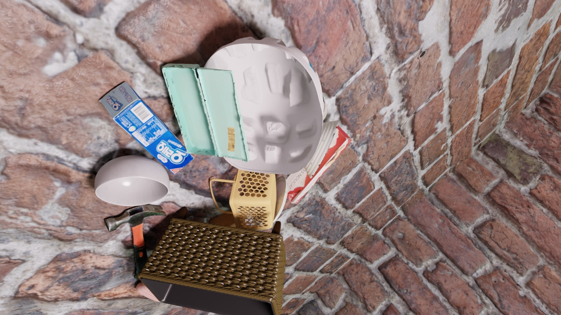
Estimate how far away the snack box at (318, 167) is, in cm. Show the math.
Edge pixels: (343, 130), (286, 196)
Real size ≈ 26.9 cm
Size in pixels = √((343 - 286)² + (196 - 130)²) = 87 px
Focal length ≈ 400 px
Distance = focal length × real size / size in pixels = 400 × 26.9 / 87 = 123.7 cm
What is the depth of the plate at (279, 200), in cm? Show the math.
Edge pixels: (284, 177), (270, 230)
Real size ≈ 16.1 cm
Size in pixels = √((284 - 270)² + (230 - 177)²) = 55 px
Distance = focal length × real size / size in pixels = 400 × 16.1 / 55 = 117.1 cm
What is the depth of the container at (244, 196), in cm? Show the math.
Edge pixels: (211, 194), (276, 194)
Real size ≈ 17.6 cm
Size in pixels = 276 - 211 = 65 px
Distance = focal length × real size / size in pixels = 400 × 17.6 / 65 = 108.3 cm
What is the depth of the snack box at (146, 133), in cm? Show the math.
Edge pixels: (110, 90), (181, 168)
Real size ≈ 19.5 cm
Size in pixels = √((181 - 110)² + (168 - 90)²) = 105 px
Distance = focal length × real size / size in pixels = 400 × 19.5 / 105 = 74.3 cm
